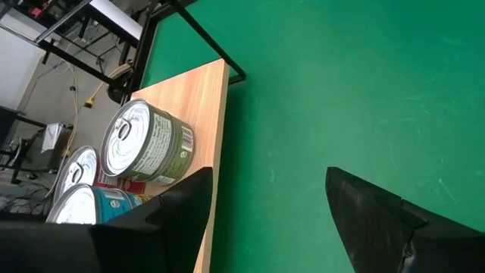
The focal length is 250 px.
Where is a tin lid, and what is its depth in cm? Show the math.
Pixel: (126, 132)
Edge pixels: (108, 175), (141, 100)
Size in the image = sqrt((141 - 108)^2 + (175 - 100)^2) = 82 px
True size ≈ 8.5 cm
Depth = focal length * true size / size in the image = 250 * 8.5 / 82 = 25.9 cm
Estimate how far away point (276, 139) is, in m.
0.280
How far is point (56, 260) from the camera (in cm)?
3.5
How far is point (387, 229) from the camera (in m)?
0.069
